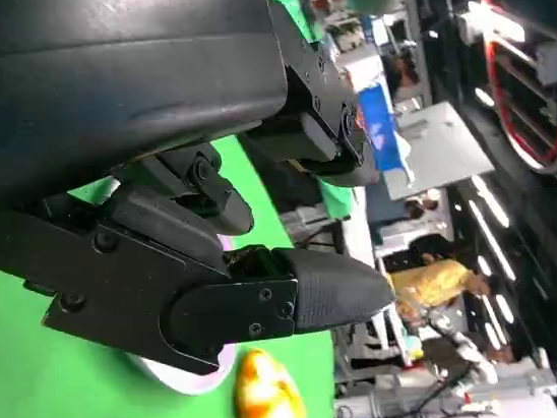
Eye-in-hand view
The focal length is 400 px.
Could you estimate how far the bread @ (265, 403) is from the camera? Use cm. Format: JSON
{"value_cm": 38.6}
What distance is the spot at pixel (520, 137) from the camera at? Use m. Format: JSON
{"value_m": 5.497}
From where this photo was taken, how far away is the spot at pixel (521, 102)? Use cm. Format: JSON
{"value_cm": 557.9}
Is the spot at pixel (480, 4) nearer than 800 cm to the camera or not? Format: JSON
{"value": true}
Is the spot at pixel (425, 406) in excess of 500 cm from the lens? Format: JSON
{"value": false}
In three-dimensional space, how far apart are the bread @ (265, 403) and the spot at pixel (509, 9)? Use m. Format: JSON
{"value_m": 6.678}
